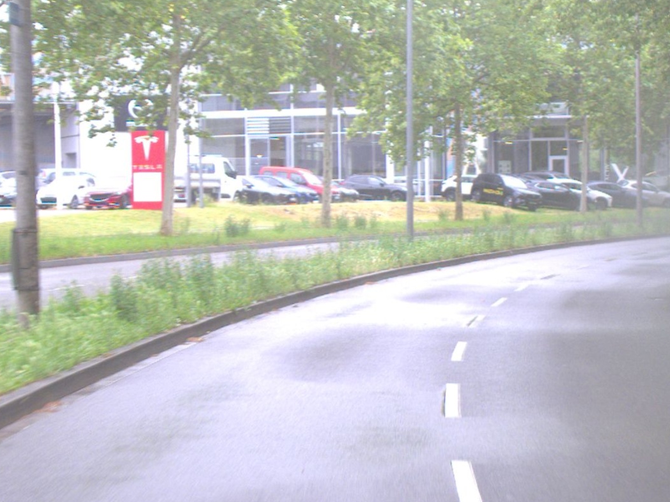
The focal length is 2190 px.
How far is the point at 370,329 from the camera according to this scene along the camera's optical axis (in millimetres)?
25901

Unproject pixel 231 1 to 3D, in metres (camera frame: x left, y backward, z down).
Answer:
(2.82, -59.56, -6.75)

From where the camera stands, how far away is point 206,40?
60.4 meters

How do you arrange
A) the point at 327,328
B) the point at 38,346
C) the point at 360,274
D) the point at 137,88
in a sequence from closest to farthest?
the point at 38,346
the point at 327,328
the point at 360,274
the point at 137,88

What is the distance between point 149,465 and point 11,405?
2606 mm

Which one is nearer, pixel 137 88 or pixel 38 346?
pixel 38 346

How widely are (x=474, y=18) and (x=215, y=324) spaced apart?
181 ft

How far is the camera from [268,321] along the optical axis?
26.9 meters

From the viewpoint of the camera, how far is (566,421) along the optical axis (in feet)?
51.4

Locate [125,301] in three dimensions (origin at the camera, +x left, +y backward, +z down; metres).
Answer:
(2.27, -23.68, 0.54)

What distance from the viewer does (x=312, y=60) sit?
74.2 metres

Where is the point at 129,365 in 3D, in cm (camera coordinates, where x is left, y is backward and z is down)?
(187, -1985, 103)

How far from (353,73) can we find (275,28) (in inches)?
424

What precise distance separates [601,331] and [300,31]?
4064 centimetres

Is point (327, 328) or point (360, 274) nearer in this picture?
point (327, 328)

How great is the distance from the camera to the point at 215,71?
68.6m

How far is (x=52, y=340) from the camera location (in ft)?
58.9

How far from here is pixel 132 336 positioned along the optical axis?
21.0m

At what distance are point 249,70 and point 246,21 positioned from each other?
12.4ft

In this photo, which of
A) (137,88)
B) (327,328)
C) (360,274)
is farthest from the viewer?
(137,88)

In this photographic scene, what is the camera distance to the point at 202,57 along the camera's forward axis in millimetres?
63485

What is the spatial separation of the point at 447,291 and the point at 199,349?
15.4 m
